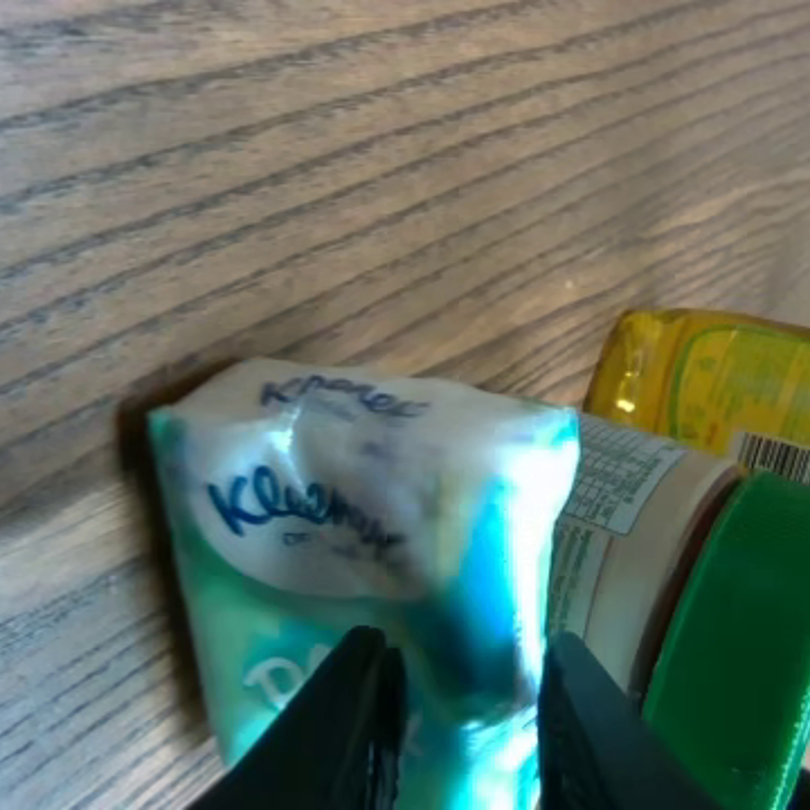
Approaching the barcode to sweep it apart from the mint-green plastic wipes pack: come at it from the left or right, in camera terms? left
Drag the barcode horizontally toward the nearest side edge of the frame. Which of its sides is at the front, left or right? right
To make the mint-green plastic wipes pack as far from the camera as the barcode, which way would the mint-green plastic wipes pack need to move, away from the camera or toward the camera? away from the camera
